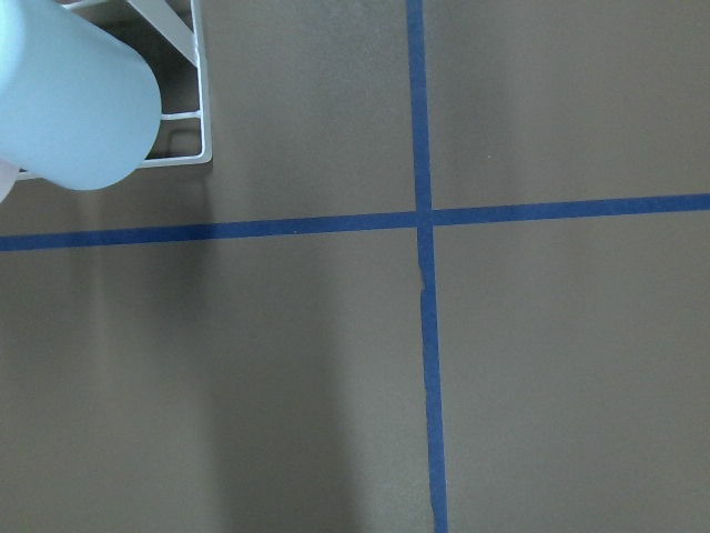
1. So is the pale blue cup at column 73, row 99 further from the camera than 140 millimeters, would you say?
yes
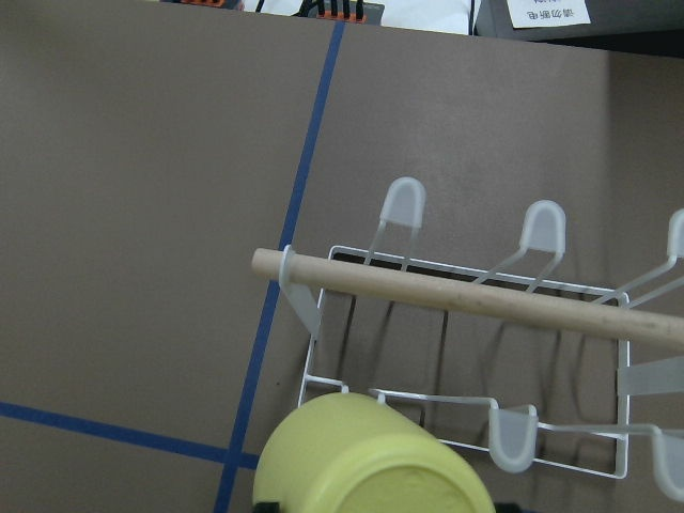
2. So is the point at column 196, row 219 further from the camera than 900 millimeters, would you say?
no
